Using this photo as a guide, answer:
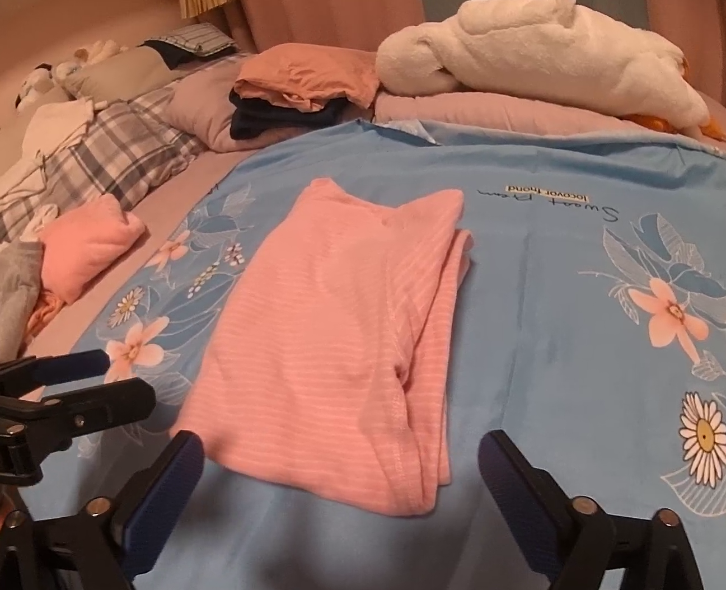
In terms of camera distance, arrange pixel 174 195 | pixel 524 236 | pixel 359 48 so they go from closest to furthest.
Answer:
pixel 524 236 → pixel 174 195 → pixel 359 48

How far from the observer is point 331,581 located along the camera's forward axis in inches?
5.22

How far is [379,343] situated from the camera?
0.189 m

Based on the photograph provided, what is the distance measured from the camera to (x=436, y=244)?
0.218m

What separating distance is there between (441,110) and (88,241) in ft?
2.014

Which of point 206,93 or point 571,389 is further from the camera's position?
point 206,93

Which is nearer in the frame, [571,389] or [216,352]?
[571,389]

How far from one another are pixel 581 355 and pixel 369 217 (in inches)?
8.24

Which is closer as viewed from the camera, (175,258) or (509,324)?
(509,324)

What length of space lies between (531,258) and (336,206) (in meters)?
0.185

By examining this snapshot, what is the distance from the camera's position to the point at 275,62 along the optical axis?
55.3 centimetres

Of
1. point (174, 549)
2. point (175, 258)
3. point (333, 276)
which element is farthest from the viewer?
point (175, 258)

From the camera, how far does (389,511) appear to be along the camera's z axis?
0.151m

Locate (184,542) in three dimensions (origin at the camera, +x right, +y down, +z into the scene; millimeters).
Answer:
(-112, 152, 154)

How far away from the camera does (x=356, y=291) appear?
0.232 m

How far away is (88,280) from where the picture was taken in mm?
440

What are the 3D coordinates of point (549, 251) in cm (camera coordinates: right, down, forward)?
(17.9, -4.6, 29.6)

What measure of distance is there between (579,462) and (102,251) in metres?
0.646

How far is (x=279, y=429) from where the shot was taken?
0.184m

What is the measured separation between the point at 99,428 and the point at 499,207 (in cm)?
40.0

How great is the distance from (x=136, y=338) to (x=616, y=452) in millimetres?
438

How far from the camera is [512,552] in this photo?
5.01 inches

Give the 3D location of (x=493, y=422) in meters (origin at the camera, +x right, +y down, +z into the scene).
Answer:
(0.079, 0.074, 0.186)
